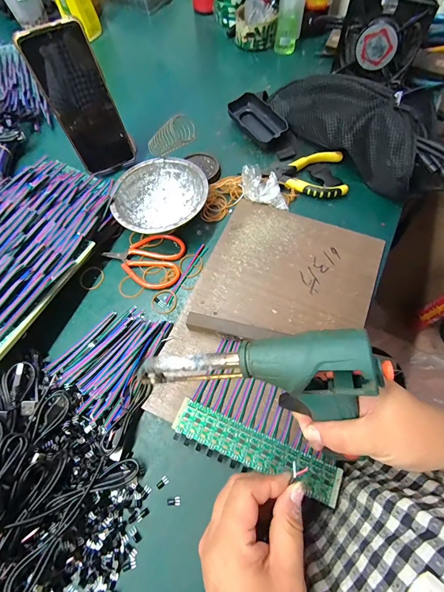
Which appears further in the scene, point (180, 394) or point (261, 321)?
point (261, 321)

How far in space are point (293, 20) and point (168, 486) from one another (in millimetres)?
761

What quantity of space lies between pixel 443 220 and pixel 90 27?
3.215 ft

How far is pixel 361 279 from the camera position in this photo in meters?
0.349

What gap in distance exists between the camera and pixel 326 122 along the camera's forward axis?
0.414 meters

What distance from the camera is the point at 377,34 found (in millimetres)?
444

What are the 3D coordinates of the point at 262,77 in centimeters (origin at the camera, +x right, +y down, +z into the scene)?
(8.3, -44.7, 58.7)

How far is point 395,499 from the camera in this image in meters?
0.222

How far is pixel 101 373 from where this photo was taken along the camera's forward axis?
0.318 meters

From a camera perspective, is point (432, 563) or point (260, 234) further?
point (260, 234)

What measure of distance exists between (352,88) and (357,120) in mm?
48

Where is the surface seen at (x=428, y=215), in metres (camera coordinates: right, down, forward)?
(0.581, -0.228, 0.806)

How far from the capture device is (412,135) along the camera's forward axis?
1.172 ft

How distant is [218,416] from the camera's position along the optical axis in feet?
0.963

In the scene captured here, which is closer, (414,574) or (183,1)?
(414,574)

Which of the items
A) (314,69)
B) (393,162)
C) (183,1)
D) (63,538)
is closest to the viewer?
(63,538)

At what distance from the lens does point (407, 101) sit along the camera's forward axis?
0.360 metres

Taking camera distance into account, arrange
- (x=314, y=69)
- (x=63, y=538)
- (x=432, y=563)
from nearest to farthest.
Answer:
(x=432, y=563), (x=63, y=538), (x=314, y=69)

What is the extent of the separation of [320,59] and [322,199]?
346 mm

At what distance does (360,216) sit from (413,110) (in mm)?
136

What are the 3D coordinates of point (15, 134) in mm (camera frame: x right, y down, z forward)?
(-336, -263, 467)

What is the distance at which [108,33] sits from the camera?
720 millimetres

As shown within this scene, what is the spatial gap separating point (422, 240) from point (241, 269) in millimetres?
789
